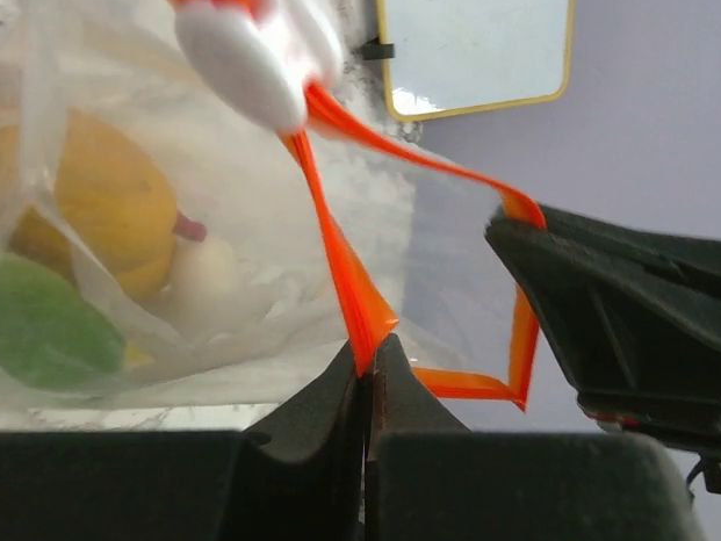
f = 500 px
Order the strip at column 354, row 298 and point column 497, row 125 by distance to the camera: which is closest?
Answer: The strip at column 354, row 298
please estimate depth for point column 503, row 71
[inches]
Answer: 20.8 in
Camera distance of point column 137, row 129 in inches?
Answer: 12.0 in
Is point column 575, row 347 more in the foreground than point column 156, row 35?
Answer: Yep
